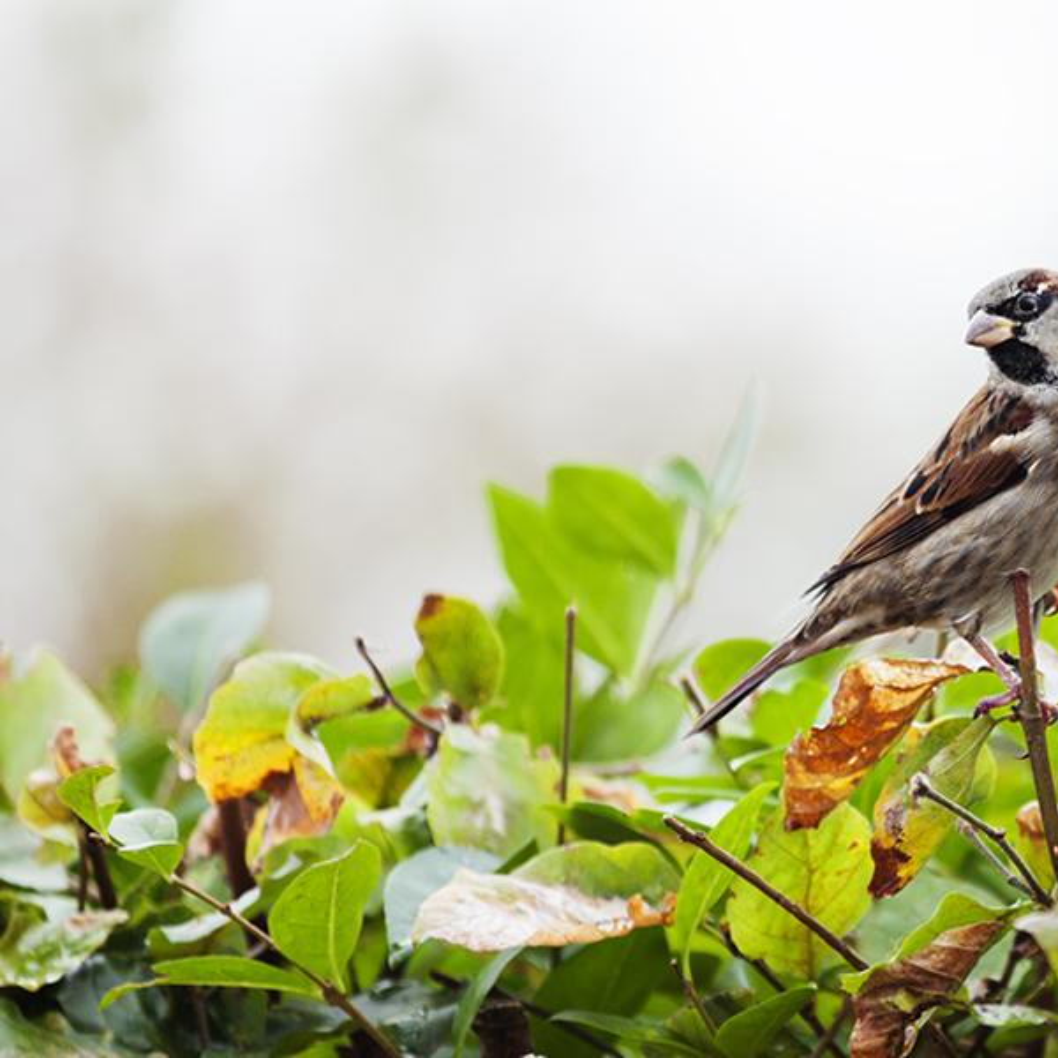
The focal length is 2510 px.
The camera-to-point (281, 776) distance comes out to 0.698m.
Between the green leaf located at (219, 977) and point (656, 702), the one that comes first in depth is the green leaf located at (219, 977).
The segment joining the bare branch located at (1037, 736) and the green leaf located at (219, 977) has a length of 0.210m.
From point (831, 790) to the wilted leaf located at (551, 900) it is 0.081m.
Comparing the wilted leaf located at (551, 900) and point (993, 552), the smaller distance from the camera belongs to the wilted leaf located at (551, 900).
